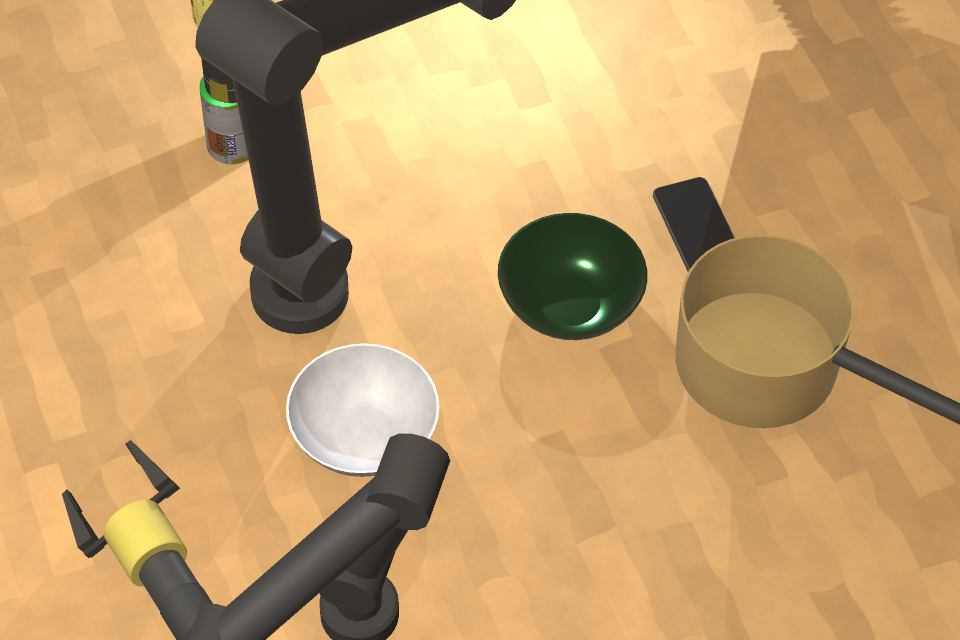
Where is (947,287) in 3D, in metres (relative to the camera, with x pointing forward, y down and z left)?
(2.928, -0.040, -0.571)

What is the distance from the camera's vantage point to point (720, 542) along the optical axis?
2.723 metres

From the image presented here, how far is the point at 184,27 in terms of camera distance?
314.6 cm

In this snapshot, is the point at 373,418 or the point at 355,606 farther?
the point at 373,418

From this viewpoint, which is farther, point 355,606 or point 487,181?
point 487,181

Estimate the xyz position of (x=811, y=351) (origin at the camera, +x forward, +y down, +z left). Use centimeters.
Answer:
(286.7, 3.8, -39.6)

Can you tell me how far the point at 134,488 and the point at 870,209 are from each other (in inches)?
38.36

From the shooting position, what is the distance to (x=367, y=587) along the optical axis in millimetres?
2533

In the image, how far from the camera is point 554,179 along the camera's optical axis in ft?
9.885

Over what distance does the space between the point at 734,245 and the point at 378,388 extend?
452 millimetres

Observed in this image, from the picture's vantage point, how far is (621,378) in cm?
284.6

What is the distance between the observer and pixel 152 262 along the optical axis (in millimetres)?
2932

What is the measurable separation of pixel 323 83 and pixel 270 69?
660 mm

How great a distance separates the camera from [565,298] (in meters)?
2.905

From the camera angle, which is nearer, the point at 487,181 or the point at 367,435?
the point at 367,435

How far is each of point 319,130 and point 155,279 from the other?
302mm

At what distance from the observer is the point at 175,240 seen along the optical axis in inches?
116.18
